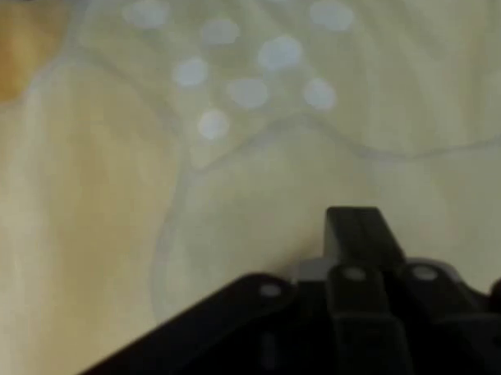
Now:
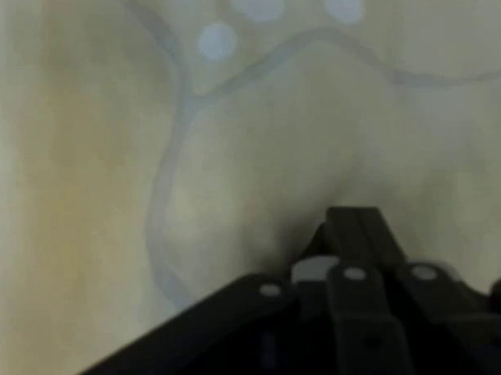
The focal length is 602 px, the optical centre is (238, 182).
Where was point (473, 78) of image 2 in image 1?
[426, 156]
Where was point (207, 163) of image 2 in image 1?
[201, 224]
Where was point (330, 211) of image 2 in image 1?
on the gripper
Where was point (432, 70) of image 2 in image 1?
[391, 149]
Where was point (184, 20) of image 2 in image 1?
[186, 106]
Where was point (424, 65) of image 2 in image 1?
[385, 144]
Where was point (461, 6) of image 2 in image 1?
[418, 95]
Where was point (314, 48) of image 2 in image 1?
[293, 130]
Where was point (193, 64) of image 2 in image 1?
[192, 142]
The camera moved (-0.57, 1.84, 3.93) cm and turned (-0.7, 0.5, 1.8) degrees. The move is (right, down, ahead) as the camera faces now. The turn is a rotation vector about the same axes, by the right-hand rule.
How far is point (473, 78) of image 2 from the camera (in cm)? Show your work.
Same point in image 1: (426, 156)
Lens distortion: small
With the camera's turn undone = (426, 156) rotated by (0.7, -0.5, -1.8) degrees = (419, 143)
Shift in y = 143 - 78 = 65 px
Pixels from centre = 143 - 182 = -39 px
Depth = (focal length * move down - pixels from centre * move ahead) / shift = (602 * 1.84 - (-39) * 3.93) / 65 = (1107.68 - (-153.27)) / 65 = 1260.95 / 65 = 19.4 cm
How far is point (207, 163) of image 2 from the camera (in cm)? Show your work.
Same point in image 1: (201, 224)
Lens distortion: small
With the camera's turn undone = (201, 224) rotated by (0.7, -0.5, -1.8) degrees = (197, 218)
Shift in y = 218 - 163 = 55 px
Pixels from centre = 218 - 182 = 36 px
Depth = (focal length * move down - pixels from centre * move ahead) / shift = (602 * 1.84 - 36 * 3.93) / 55 = (1107.68 - 141.48) / 55 = 966.2 / 55 = 17.6 cm
